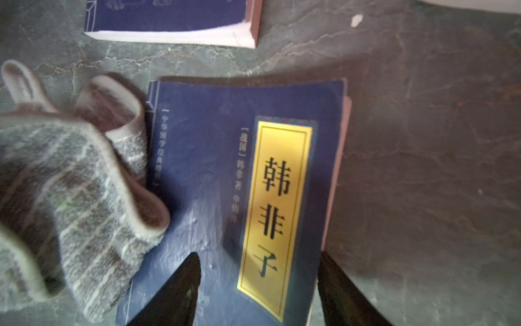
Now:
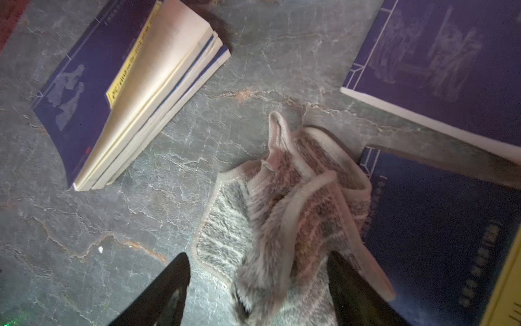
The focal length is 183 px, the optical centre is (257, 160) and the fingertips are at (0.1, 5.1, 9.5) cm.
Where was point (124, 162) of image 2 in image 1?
out of view
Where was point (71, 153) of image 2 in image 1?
out of view
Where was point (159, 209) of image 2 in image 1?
out of view
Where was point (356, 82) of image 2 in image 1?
[93, 22]
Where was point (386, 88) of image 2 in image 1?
[120, 17]
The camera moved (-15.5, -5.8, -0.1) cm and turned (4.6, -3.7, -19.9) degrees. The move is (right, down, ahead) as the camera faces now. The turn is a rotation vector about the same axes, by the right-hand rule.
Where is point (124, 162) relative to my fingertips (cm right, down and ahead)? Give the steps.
Same point in image 1: out of view, so can't triangulate
Estimated depth ≈ 19.1 cm
Right of the camera = (x - centre x) * depth / focal length = (124 - 257) * 19.1 / 183 = -13.9 cm
Down from the camera = (y - centre y) * depth / focal length = (162 - 160) * 19.1 / 183 = 0.2 cm
Offset = (right, down, depth) - fingertips = (-13.9, 0.2, 19.1) - (0.1, 5.1, 9.5) = (-14.0, -4.9, 9.6) cm
Would the fingertips close on that exact spot? no
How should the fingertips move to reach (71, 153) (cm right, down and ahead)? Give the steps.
Same point in image 1: out of view, so can't triangulate
Estimated depth ≈ 17.8 cm
Right of the camera = (x - centre x) * depth / focal length = (71 - 257) * 17.8 / 183 = -18.1 cm
Down from the camera = (y - centre y) * depth / focal length = (153 - 160) * 17.8 / 183 = -0.7 cm
Offset = (right, down, depth) - fingertips = (-18.1, -0.7, 17.8) - (0.1, 5.1, 9.5) = (-18.2, -5.8, 8.3) cm
Would the fingertips close on that exact spot? no
